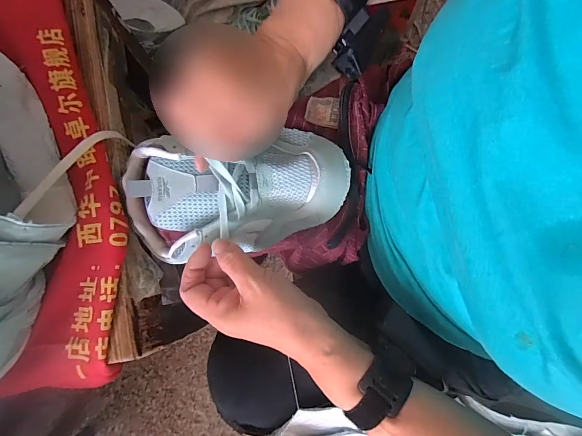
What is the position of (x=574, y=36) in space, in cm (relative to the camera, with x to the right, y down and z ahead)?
(12.3, -7.9, 14.9)

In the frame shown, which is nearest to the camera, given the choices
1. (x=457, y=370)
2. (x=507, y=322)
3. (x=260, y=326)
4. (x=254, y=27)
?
(x=507, y=322)

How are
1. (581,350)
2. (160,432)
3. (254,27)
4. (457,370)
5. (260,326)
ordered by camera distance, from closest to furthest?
(581,350) < (260,326) < (457,370) < (160,432) < (254,27)

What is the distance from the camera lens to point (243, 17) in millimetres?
807

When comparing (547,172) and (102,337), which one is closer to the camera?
(547,172)

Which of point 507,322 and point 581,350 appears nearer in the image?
point 581,350

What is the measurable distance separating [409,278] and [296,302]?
120mm

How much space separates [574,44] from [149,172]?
1.020 ft

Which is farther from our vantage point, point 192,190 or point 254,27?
point 254,27

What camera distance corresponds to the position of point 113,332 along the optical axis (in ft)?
1.02

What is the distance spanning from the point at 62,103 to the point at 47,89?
0.02m

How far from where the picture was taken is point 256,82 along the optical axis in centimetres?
28.4

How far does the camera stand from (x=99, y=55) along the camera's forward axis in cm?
37.8

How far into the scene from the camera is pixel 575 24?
0.15 metres

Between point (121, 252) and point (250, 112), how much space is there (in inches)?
7.05

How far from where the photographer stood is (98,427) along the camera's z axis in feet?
2.36

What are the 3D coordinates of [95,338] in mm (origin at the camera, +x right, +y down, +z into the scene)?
(-174, 107, 305)

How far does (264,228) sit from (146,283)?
0.13 metres

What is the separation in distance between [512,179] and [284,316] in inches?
7.00

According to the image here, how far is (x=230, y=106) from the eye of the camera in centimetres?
28.4

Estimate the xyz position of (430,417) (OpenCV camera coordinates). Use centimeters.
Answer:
(10.8, 15.5, 26.6)

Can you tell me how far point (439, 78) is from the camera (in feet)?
0.66

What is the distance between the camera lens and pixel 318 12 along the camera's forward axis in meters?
0.28
